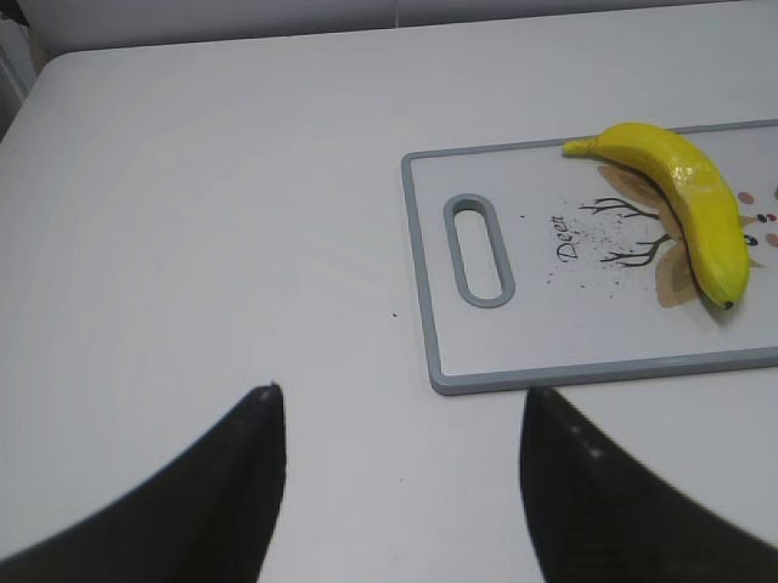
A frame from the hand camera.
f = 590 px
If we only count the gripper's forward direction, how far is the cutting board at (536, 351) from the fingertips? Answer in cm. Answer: 24.3 cm
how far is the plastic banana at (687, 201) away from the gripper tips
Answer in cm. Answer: 38.0 cm
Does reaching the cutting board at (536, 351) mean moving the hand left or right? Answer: right
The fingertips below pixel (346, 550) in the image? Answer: no
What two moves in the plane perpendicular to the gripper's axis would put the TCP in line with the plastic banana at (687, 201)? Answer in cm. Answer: right by 20.5 cm / down by 2.9 cm
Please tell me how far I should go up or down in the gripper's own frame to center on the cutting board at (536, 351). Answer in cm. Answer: down by 11.0 cm
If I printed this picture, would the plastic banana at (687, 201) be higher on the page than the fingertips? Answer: yes
